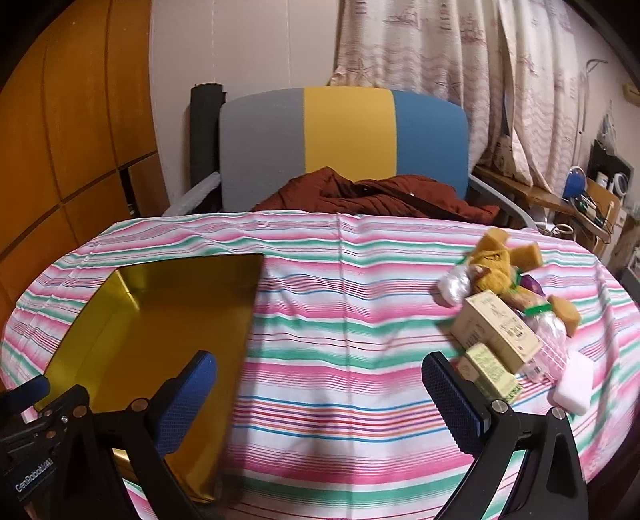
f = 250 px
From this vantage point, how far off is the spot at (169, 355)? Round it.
The spot at (169, 355) sits about 9 inches away.
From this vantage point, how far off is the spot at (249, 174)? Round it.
The spot at (249, 174) sits about 37 inches away.
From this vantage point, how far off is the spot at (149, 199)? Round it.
The spot at (149, 199) sits about 40 inches away.
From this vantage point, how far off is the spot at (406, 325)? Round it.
The spot at (406, 325) sits about 10 inches away.
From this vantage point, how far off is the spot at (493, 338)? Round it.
The spot at (493, 338) sits about 7 inches away.
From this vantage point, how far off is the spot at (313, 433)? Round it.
The spot at (313, 433) sits about 7 inches away.
